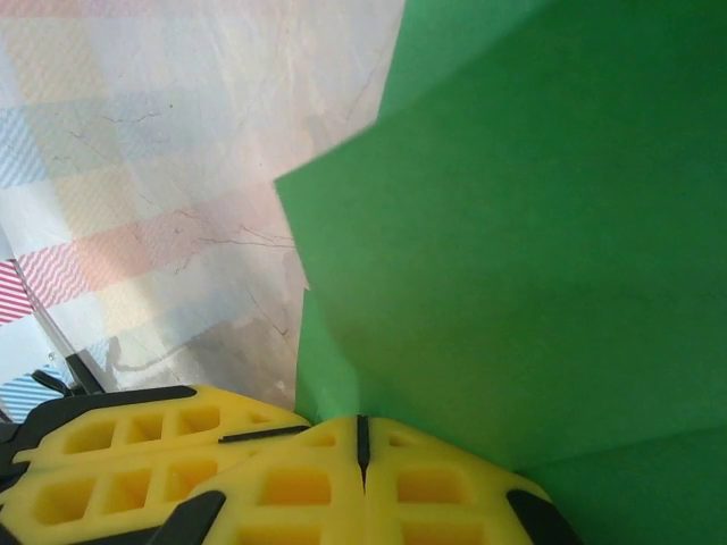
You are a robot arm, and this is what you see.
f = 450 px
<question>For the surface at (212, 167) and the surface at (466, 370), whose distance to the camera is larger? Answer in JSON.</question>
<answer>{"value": "surface at (212, 167)"}</answer>
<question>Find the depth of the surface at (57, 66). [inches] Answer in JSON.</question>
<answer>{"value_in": 5.9}</answer>
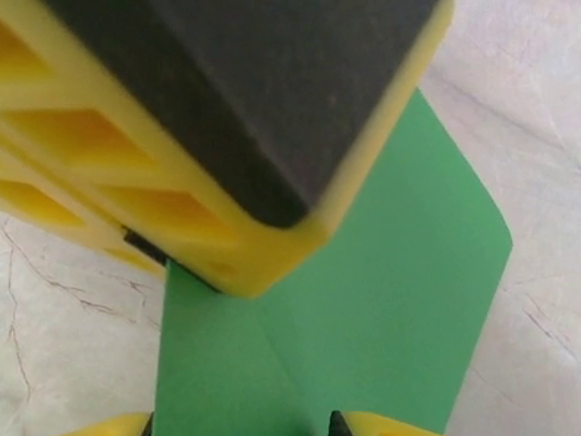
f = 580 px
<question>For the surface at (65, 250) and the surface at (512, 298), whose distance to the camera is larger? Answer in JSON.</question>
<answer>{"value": "surface at (512, 298)"}</answer>
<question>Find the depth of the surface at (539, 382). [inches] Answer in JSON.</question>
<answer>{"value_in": 6.1}</answer>
